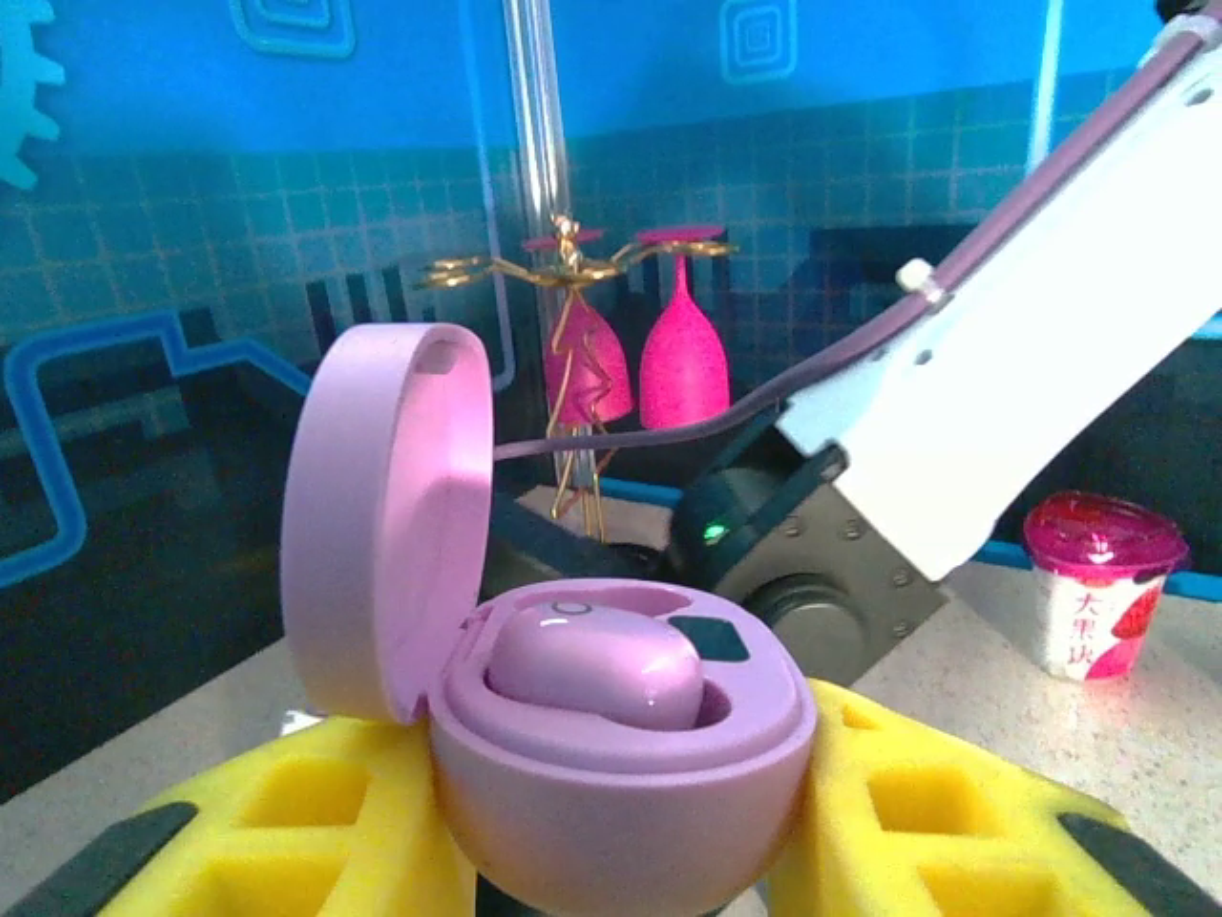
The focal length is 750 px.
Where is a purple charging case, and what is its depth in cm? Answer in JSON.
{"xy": [611, 765], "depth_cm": 5.9}
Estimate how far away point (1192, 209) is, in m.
0.19
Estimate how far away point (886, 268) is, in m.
0.70
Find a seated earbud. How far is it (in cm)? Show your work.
Location: (592, 679)
Opposite edges: (497, 639), (702, 684)
Size in the image = √((702 − 497)² + (684 − 639)²) = 210 px
Physical size ≈ 2.0 cm
Depth = focal length × physical size / size in the image = 750 × 2.0 / 210 = 7.1 cm
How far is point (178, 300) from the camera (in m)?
0.56
